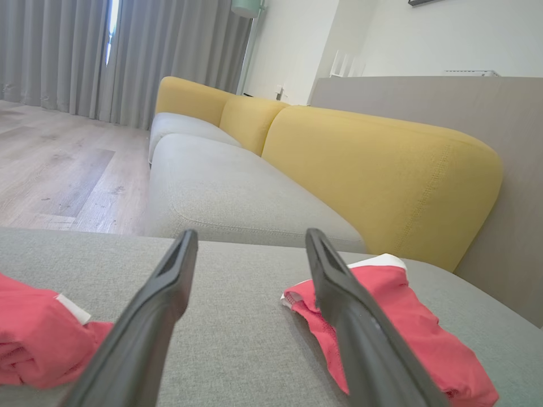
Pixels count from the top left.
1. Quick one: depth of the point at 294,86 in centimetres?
Around 214 centimetres
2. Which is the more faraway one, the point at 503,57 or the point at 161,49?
The point at 161,49
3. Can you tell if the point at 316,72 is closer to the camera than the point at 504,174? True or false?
False
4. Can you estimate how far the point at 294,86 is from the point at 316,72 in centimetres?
Around 28 centimetres
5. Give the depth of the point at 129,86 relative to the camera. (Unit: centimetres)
Around 310 centimetres
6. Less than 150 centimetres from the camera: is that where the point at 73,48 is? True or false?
False
